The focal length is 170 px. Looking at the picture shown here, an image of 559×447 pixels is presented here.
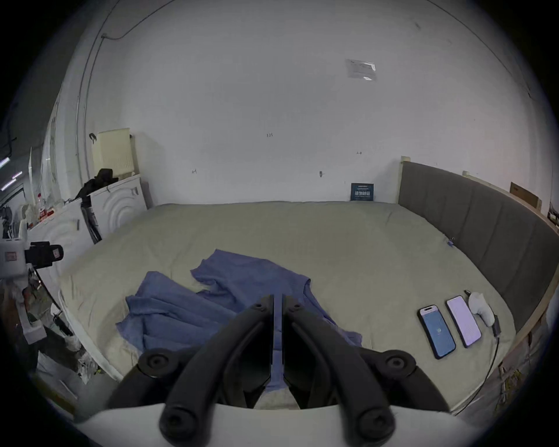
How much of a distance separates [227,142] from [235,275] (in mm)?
975

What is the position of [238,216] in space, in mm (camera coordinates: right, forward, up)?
(-236, 927, 45)

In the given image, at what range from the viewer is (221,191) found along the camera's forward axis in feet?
4.012

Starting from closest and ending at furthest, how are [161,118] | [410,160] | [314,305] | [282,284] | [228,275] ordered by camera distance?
[314,305]
[282,284]
[228,275]
[410,160]
[161,118]

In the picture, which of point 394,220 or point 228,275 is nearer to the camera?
point 228,275

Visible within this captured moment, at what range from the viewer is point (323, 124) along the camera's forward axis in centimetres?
94.1

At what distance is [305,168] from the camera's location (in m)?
1.085

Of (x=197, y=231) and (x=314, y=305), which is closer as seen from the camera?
(x=314, y=305)

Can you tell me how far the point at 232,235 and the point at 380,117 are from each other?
1205mm

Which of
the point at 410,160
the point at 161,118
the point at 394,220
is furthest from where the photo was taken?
the point at 161,118

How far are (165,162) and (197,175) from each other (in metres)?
0.378

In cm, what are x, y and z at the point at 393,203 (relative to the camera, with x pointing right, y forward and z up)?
(82.1, 100.4, 14.9)

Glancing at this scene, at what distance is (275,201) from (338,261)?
772 mm

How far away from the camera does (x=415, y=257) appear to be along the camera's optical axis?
0.450 m

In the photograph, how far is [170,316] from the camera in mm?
312

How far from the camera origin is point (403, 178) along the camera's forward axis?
34.73 inches

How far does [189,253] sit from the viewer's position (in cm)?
57.8

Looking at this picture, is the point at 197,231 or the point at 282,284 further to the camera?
the point at 197,231

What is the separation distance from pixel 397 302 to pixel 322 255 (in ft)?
0.938

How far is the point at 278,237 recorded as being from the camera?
0.678 metres

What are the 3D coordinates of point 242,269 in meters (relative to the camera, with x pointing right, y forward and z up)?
(-0.116, 0.492, -0.142)

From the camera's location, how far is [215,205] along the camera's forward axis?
115.9 centimetres

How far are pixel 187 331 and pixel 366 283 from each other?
0.470 metres
